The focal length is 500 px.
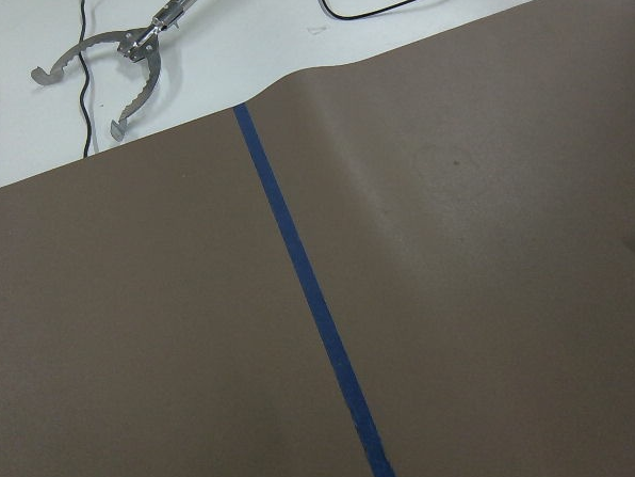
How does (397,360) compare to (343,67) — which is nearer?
(397,360)

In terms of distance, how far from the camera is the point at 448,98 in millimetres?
358

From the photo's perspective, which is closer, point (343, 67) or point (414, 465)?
point (414, 465)

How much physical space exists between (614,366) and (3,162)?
55.8 cm

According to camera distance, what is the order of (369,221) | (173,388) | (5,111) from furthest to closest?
(5,111) → (369,221) → (173,388)

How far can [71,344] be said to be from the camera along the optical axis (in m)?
0.298

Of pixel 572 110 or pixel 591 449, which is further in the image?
pixel 572 110

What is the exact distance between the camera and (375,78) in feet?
1.228

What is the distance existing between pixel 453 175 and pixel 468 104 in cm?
6.4

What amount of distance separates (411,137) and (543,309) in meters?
0.143

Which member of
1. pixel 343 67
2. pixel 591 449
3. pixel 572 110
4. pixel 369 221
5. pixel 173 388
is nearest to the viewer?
pixel 591 449

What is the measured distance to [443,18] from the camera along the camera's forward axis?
0.549 metres

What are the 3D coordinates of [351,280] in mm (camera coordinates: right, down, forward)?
(20, 25, 298)

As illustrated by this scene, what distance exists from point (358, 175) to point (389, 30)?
0.290 meters

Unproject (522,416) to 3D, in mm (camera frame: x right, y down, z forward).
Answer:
(104, 91, 252)

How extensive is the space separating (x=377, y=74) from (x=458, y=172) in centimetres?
10.6

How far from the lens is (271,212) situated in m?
0.328

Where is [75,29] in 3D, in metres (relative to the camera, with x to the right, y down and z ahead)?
(-0.293, -0.253, 0.598)

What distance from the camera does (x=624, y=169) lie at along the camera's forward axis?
315 millimetres

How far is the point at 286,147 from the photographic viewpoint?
0.351m

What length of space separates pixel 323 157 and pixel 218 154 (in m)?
0.076

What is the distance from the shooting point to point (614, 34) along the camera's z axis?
0.371m

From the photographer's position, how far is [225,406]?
271mm
